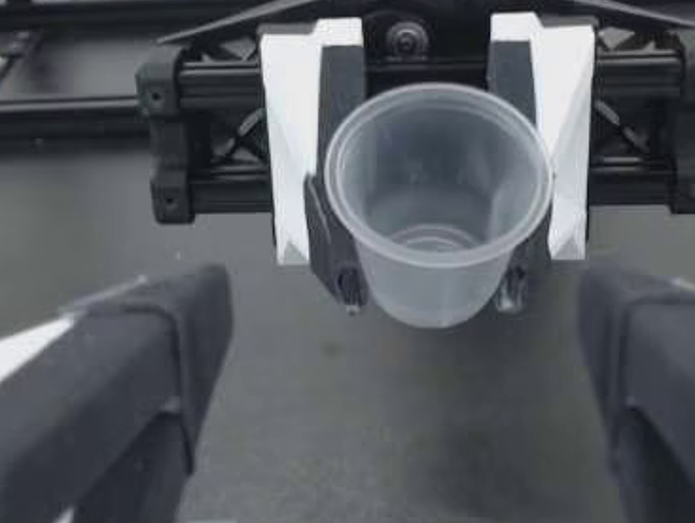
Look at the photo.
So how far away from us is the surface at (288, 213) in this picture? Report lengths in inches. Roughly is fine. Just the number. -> 13
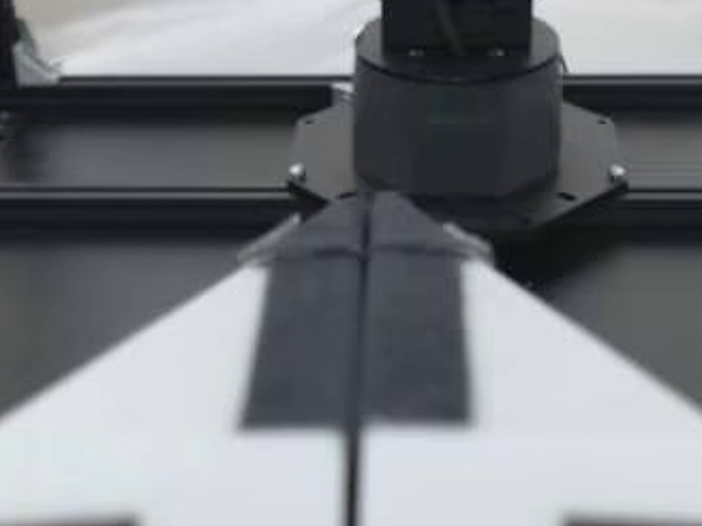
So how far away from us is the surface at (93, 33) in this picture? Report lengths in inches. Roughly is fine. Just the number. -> 40
